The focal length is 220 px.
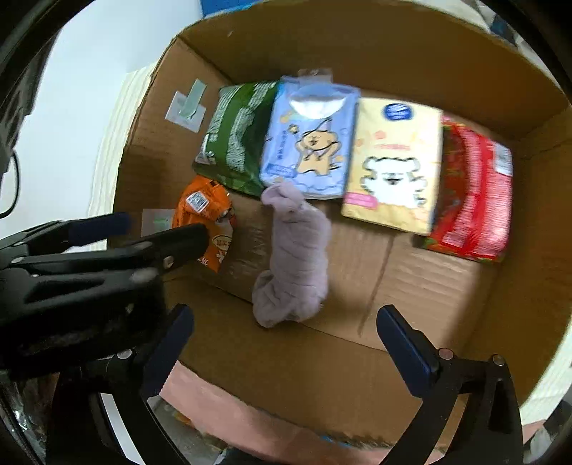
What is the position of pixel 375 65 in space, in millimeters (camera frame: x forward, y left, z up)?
(111, -66, 130)

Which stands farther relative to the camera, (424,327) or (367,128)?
(424,327)

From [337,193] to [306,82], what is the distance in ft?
0.281

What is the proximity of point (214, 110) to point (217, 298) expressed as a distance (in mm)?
185

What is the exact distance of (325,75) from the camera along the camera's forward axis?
4.67 inches

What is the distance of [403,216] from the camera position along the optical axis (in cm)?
11.6

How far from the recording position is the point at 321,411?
106mm

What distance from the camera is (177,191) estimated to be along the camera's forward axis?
0.176m

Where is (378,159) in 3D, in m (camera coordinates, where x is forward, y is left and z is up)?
(0.120, -0.057, 0.052)

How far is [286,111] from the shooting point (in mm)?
136

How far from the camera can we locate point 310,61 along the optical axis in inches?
5.04

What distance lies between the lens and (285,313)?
0.519 feet

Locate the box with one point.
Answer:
(358, 43)

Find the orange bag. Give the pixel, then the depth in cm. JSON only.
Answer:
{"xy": [205, 211], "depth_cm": 16.2}

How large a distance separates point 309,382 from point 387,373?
70 mm

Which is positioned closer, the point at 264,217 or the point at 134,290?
the point at 134,290

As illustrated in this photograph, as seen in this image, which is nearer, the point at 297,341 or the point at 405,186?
the point at 405,186

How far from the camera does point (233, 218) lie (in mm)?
189

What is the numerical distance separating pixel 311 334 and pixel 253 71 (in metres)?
0.244
